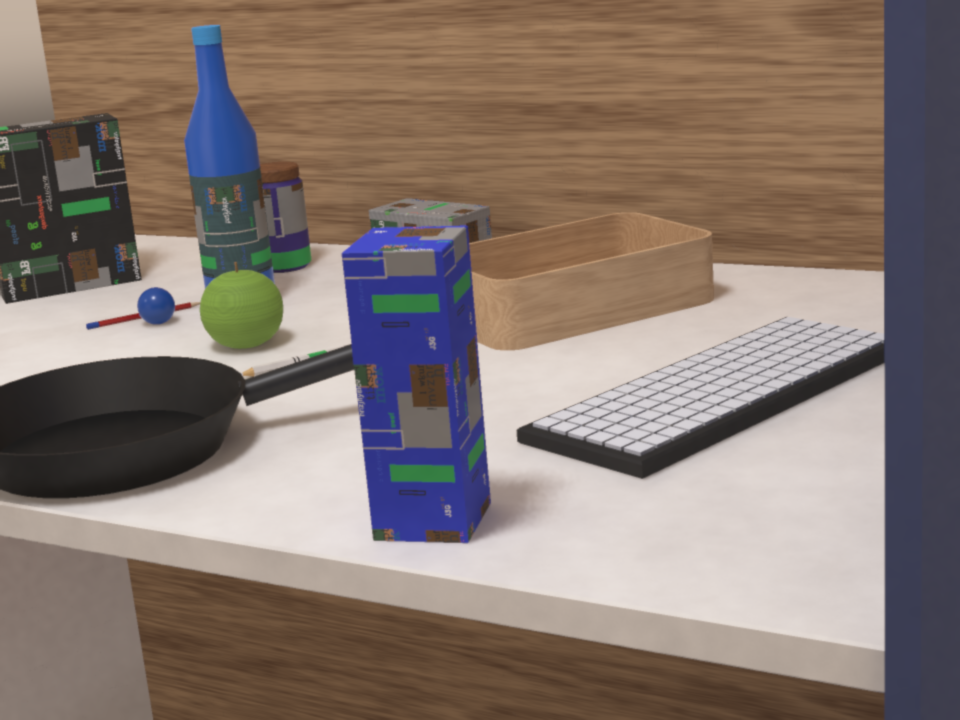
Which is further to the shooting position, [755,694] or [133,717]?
[133,717]

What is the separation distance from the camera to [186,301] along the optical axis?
1728mm

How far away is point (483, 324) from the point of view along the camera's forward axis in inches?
57.85

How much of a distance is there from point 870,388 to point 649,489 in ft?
0.886

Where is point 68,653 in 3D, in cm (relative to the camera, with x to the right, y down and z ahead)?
(-78.0, 55.7, 292.2)

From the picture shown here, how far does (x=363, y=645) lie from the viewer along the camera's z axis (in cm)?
212.4

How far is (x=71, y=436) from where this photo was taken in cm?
130.8

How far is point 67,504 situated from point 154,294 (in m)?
0.487

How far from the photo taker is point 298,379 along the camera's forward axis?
1.284 metres

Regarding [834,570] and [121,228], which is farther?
[121,228]

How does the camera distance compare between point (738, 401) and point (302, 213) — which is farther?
point (302, 213)

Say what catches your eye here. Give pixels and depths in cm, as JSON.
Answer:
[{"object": "keyboard", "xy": [706, 396], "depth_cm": 124.1}, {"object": "bin", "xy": [590, 284], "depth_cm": 147.6}]

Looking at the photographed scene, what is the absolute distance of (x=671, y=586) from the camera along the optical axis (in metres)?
0.960

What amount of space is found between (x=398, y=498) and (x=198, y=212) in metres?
0.690

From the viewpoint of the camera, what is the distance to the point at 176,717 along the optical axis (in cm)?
235.3

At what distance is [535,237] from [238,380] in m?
0.445

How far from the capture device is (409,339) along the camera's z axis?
1.007 m

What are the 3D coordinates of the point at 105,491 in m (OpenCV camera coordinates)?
(-0.287, 0.101, 1.182)
